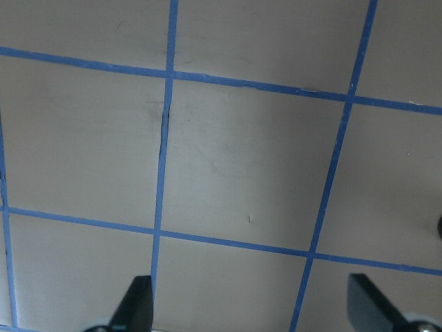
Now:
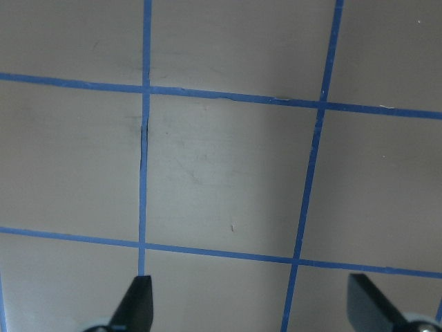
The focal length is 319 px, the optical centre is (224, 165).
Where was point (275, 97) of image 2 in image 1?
[302, 88]
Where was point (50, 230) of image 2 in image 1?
[64, 213]
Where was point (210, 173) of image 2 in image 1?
[231, 163]
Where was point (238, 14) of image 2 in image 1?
[270, 0]
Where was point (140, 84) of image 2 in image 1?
[163, 68]
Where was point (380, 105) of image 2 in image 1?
[410, 101]
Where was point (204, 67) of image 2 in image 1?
[230, 53]
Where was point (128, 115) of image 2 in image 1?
[149, 100]
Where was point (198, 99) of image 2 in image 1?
[223, 87]
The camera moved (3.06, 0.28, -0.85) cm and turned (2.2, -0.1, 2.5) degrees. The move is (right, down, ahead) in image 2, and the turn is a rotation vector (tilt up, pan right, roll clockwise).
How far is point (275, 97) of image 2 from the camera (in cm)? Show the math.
Match in image 1: (302, 88)
Lens distortion: small
Corrected for the turn = (302, 88) rotated by (-2.2, 0.1, -2.5) degrees = (299, 98)
Disparity in x = 299 − 275 = 24 px
Pixels from centre = 299 − 224 = 75 px
Depth = (focal length × move right − pixels from centre × move ahead) / disparity = (319 × 3.06 − 75 × (-0.85)) / 24 = (976.14 − (-63.75)) / 24 = 1039.89 / 24 = 43.3 cm
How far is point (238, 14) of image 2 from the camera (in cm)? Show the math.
Match in image 1: (270, 0)
Lens distortion: small
Corrected for the turn = (270, 0) rotated by (-2.2, 0.1, -2.5) degrees = (263, 13)
Disparity in x = 263 − 238 = 25 px
Pixels from centre = 263 − 224 = 39 px
Depth = (focal length × move right − pixels from centre × move ahead) / disparity = (319 × 3.06 − 39 × (-0.85)) / 25 = (976.14 − (-33.15)) / 25 = 1009.29 / 25 = 40.4 cm
